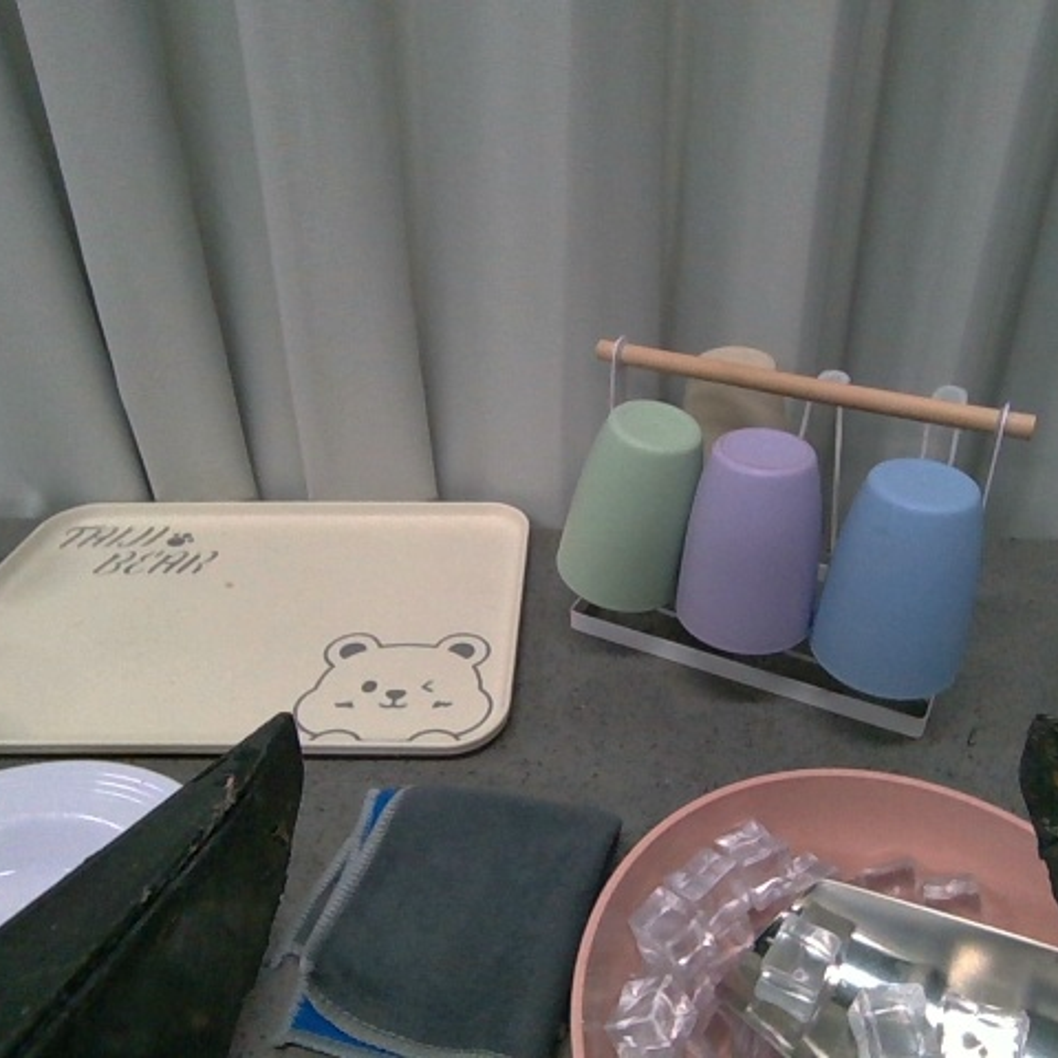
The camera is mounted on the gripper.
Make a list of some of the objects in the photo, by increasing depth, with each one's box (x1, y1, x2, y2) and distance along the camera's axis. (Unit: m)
1. clear ice cube: [754, 915, 844, 1029], 0.296 m
2. clear ice cube: [630, 886, 719, 979], 0.310 m
3. clear ice cube: [917, 875, 983, 919], 0.323 m
4. clear ice cube: [666, 849, 745, 910], 0.324 m
5. clear ice cube: [851, 857, 917, 899], 0.335 m
6. dark gray cloth: [284, 787, 619, 1058], 0.381 m
7. blue cup: [811, 458, 983, 701], 0.428 m
8. purple cup: [677, 428, 822, 655], 0.458 m
9. green cup: [558, 401, 703, 613], 0.495 m
10. cup drying rack: [569, 337, 1036, 738], 0.519 m
11. beige cup: [683, 346, 787, 452], 0.558 m

